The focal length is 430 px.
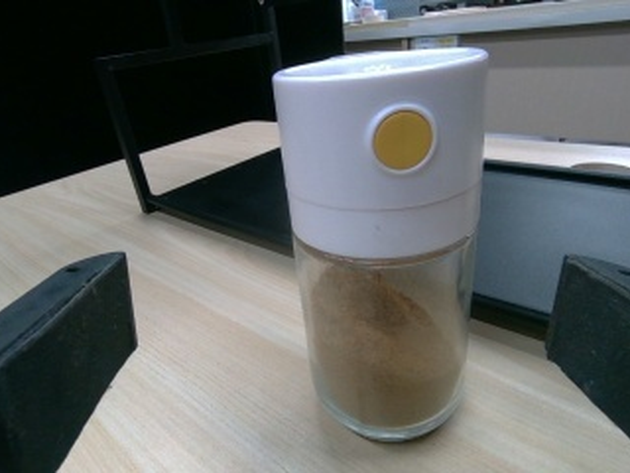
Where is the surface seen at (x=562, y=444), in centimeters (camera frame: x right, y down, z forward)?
(9.6, 8.1, 16.9)

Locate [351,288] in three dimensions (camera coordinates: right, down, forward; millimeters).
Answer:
(11, 17, 137)

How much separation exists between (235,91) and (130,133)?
3.424 feet

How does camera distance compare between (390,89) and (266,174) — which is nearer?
(390,89)

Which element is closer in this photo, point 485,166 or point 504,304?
point 504,304

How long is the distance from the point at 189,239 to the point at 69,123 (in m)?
1.17

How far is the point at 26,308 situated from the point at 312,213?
0.267ft

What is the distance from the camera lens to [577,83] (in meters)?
1.45

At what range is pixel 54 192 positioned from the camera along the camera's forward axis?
520mm

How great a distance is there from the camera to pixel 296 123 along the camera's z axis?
0.12m

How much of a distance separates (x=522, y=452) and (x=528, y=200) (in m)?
0.23

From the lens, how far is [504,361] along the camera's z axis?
208 mm

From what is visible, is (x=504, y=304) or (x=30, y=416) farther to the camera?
(x=504, y=304)

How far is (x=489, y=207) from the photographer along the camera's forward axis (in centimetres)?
33.7

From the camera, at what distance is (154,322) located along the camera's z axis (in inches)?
10.35

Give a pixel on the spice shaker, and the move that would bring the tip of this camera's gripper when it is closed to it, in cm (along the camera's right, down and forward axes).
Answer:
(384, 237), offset (1.6, -0.6, 1.2)

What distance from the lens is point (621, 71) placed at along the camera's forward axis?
4.473ft

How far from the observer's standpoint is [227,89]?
1344 millimetres
